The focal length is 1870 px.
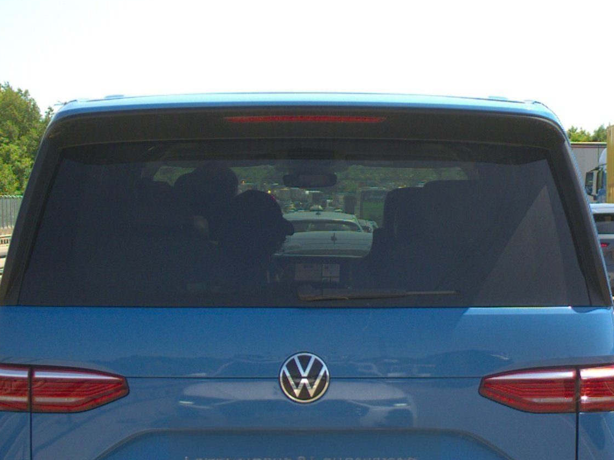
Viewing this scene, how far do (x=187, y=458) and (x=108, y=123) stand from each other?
0.89 meters

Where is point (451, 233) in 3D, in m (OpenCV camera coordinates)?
(0.38, 0.01, 5.00)

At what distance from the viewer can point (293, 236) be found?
5313mm

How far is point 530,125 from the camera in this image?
483cm

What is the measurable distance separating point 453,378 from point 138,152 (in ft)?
3.34

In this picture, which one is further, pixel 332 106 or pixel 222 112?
pixel 332 106

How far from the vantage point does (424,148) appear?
16.2ft

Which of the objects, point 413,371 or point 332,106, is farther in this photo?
point 332,106

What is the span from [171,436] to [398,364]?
0.61 metres

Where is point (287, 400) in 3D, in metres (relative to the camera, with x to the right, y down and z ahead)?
(-0.05, 0.43, 4.81)

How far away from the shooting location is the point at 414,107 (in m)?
5.42

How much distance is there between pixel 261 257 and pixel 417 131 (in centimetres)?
52

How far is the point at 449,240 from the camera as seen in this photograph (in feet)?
16.4

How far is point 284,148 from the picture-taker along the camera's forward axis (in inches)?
194

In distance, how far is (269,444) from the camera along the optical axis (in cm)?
481

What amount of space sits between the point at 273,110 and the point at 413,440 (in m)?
0.92

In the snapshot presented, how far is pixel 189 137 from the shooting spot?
488 centimetres

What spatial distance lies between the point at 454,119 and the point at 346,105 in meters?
0.57

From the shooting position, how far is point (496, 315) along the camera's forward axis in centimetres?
484

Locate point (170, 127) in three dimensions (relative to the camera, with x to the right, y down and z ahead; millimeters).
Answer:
(-350, -263, 4813)

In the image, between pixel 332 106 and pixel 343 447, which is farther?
pixel 332 106
